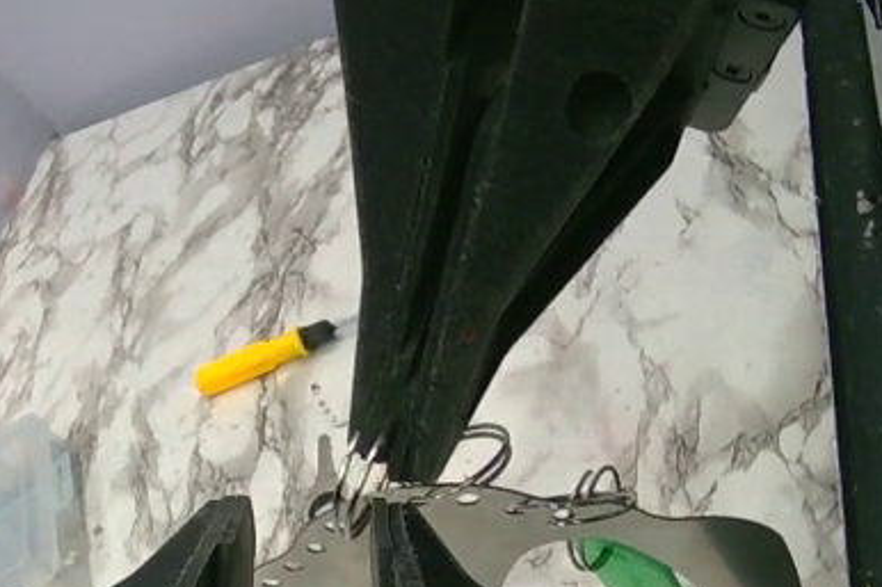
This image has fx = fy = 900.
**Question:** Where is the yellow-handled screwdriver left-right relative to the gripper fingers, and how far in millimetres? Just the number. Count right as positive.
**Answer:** -52

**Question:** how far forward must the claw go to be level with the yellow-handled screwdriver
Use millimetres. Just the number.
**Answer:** 298

